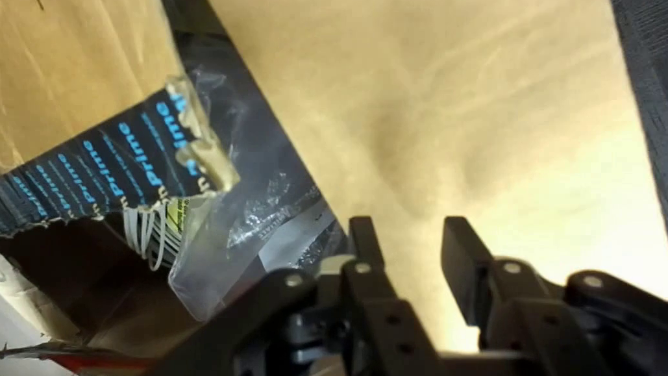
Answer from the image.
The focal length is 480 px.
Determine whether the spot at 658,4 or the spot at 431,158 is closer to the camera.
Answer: The spot at 431,158 is the nearer one.
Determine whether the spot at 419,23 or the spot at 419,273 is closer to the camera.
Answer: The spot at 419,23 is the nearer one.
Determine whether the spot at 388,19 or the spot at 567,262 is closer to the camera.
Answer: The spot at 388,19 is the nearer one.
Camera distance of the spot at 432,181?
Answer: Close to 7.6 inches.
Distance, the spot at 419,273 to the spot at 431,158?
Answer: Straight line: 2.1 inches.
